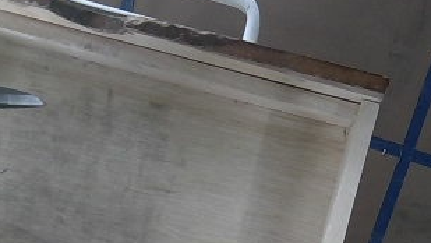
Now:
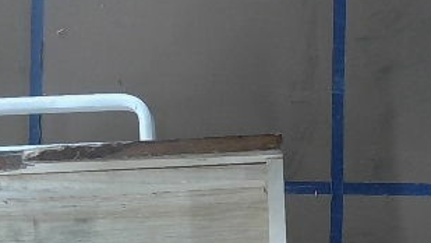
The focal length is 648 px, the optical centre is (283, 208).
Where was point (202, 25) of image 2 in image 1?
out of view
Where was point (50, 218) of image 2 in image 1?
[126, 93]
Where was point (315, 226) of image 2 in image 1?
[373, 184]
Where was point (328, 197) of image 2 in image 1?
[395, 159]
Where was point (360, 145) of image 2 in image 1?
out of view
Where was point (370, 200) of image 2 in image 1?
out of view
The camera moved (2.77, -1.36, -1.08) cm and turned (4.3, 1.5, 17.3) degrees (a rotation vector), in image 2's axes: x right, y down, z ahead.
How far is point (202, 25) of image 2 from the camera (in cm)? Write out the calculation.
Same point in image 1: out of view, so can't triangulate
Depth ≈ 51.2 cm
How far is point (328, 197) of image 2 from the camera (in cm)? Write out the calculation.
Same point in image 1: (395, 159)
Lens distortion: small
Without the rotation = (395, 159) rotated by (-4.3, -1.5, -17.3) degrees = (365, 179)
Disparity in x = 365 - 328 = 37 px
Pixels from centre = 365 - 283 = 82 px
Depth = (focal length · move right - pixels from centre · move ahead) / disparity = (648 · 2.77 - 82 · (-1.08)) / 37 = (1794.96 - (-88.56)) / 37 = 1883.52 / 37 = 50.9 cm
